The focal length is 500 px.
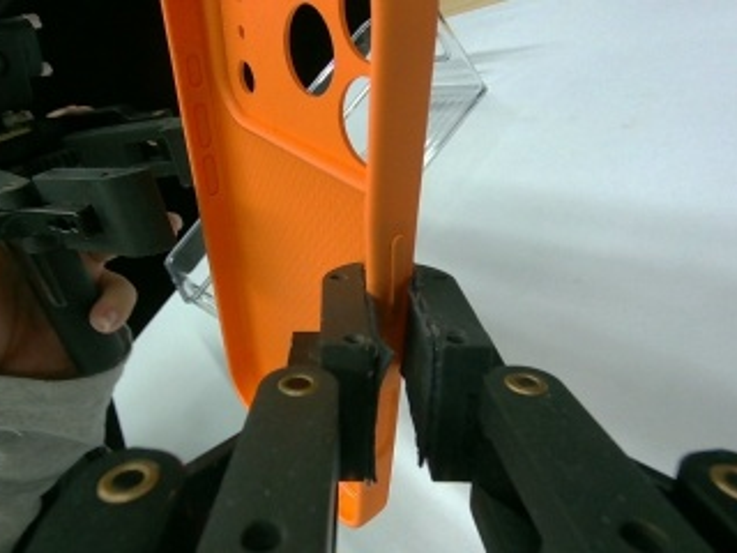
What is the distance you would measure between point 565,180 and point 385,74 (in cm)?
22.4

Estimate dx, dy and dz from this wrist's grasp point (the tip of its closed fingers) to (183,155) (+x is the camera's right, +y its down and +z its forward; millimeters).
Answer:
(-70, -52, 66)

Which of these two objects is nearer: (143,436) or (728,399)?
(728,399)

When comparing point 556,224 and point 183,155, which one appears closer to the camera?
point 183,155

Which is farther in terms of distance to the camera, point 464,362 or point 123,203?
point 123,203

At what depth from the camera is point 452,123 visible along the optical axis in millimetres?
368

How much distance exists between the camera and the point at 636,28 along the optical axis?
0.301 m

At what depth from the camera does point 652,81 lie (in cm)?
26.7

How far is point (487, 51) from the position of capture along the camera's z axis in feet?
1.309

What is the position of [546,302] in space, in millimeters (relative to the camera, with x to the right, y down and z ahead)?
(80, 12, 230)

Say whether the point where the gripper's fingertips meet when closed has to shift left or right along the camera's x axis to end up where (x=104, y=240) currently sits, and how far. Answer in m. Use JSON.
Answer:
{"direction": "left", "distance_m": 0.074}

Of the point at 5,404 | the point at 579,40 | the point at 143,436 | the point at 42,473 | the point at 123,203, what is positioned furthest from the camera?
the point at 143,436

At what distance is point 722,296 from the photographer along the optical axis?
18.5cm

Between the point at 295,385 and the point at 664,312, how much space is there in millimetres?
175

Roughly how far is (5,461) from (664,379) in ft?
1.009

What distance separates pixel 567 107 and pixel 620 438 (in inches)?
7.86

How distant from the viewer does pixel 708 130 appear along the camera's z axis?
0.229m

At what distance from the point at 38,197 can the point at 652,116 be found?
0.268m

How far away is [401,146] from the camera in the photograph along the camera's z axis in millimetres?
72

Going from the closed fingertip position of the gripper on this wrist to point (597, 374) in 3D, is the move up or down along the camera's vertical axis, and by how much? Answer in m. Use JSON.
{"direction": "down", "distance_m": 0.029}

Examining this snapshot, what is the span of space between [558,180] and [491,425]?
9.10 inches

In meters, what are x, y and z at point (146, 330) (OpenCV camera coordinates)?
(-0.236, 0.057, 0.517)

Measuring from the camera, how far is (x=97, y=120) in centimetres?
20.8

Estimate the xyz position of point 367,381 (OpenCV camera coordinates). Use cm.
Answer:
(0.0, 1.5, 7.1)

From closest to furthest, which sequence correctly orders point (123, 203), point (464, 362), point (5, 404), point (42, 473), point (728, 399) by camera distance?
point (464, 362) → point (123, 203) → point (728, 399) → point (5, 404) → point (42, 473)

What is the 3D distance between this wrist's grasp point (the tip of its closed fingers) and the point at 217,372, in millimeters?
298

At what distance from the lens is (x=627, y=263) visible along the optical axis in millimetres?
215
